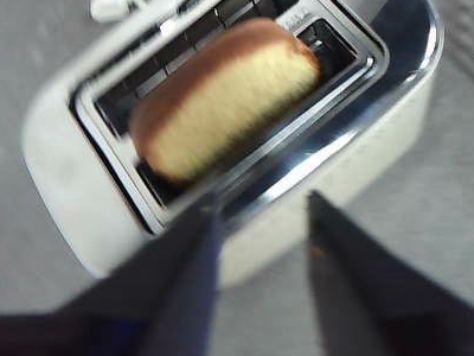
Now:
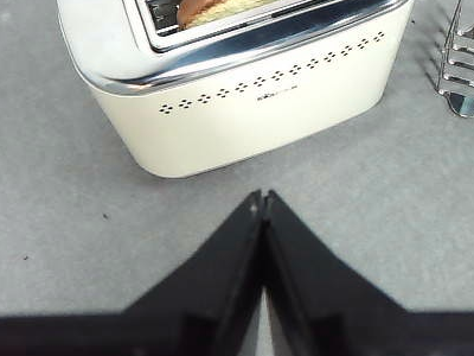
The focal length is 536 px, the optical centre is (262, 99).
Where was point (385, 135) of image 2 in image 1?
[440, 159]
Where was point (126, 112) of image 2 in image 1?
hidden
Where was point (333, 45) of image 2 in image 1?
[363, 141]
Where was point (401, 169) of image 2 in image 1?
[470, 193]
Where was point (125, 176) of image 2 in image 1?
hidden
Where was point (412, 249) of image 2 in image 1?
out of view
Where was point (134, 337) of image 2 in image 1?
on the gripper
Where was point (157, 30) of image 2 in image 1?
[161, 200]
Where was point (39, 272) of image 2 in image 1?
out of view
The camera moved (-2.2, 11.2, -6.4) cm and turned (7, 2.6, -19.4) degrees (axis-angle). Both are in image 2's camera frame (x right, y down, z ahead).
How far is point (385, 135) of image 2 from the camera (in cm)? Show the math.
In image 1: (440, 159)
Lens distortion: small
With the camera's turn undone = (440, 159) rotated by (-7, -2.6, 19.4) degrees = (377, 277)
Parallax in y = 277 − 135 = 142 px
Pixels from centre = 277 − 99 = 178 px
Depth = (focal length × move down − pixels from centre × move ahead) / parallax = (536 × 11.2 − 178 × (-6.4)) / 142 = (6003.2 − (-1139.2)) / 142 = 7142.4 / 142 = 50.3 cm
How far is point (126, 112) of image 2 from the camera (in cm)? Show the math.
In image 1: hidden, so can't triangulate
Estimated depth ≈ 36.1 cm
